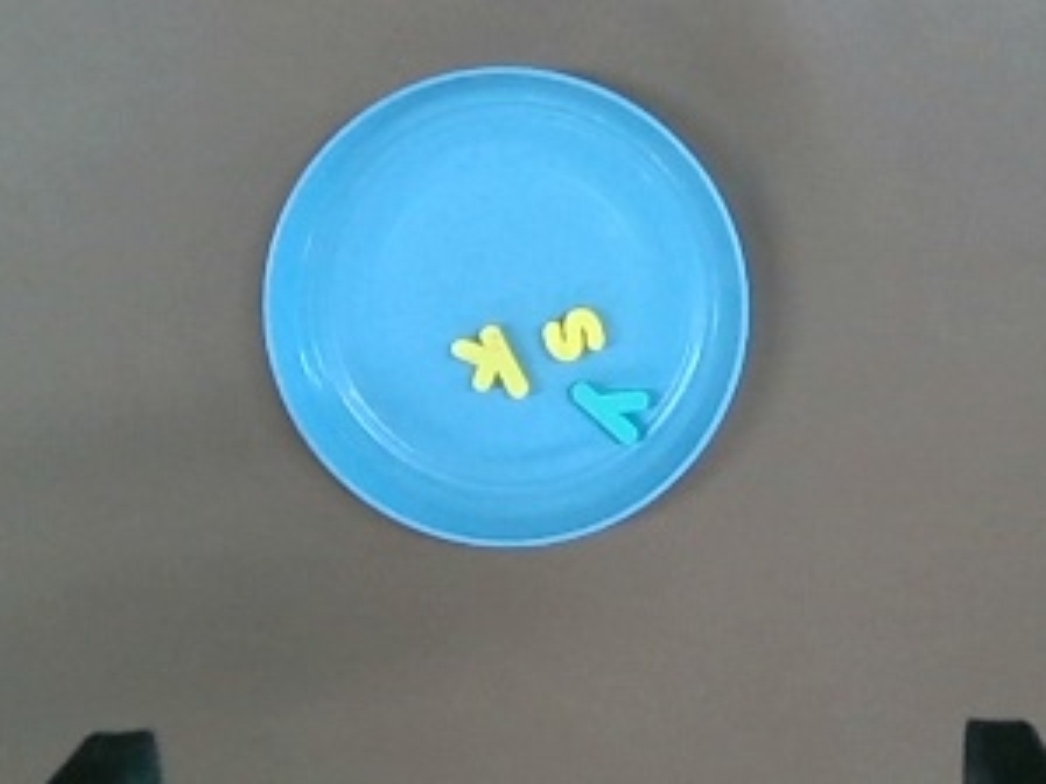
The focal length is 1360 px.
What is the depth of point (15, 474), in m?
0.58
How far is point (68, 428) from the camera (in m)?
0.58
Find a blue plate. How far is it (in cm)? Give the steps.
Location: (509, 197)
Opposite edges: (264, 306), (746, 306)
Apparent span = 746 - 264 = 482 px
True span ≈ 19.7 cm
Depth = focal length · true span / apparent span = 1360 · 19.7 / 482 = 55.6 cm
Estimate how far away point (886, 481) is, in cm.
58.4
